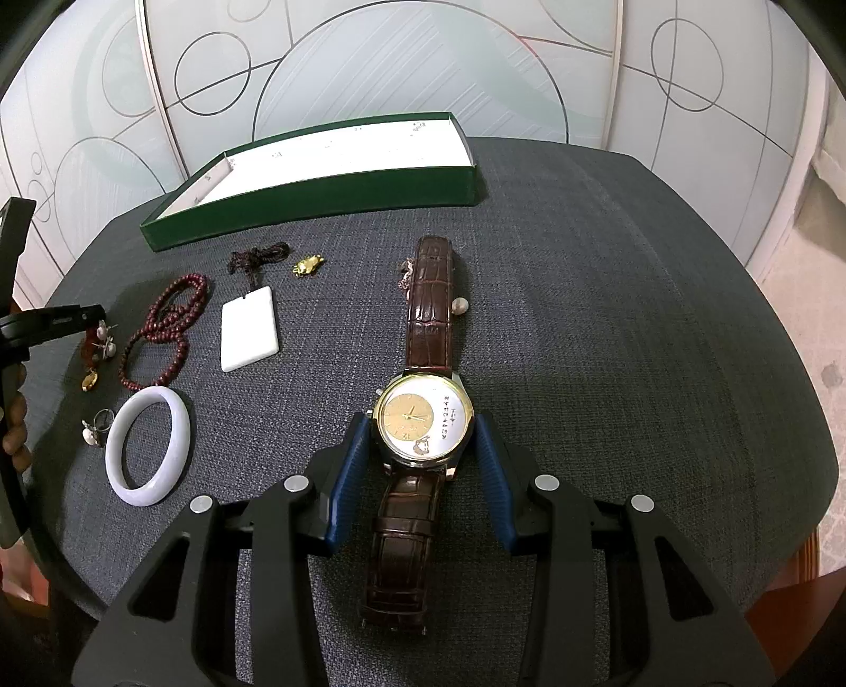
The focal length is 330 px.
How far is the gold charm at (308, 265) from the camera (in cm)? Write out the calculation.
Real span ≈ 2.1 cm
Endpoints: (295, 275), (322, 256)
Span in pixels = √((322 - 295)² + (275 - 256)²) = 33 px
Distance from the camera = focal length × real span / span in pixels = 330 × 2.1 / 33 = 21.0 cm
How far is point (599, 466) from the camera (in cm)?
11.4
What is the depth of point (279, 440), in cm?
12.8
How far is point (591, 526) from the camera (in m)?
0.062
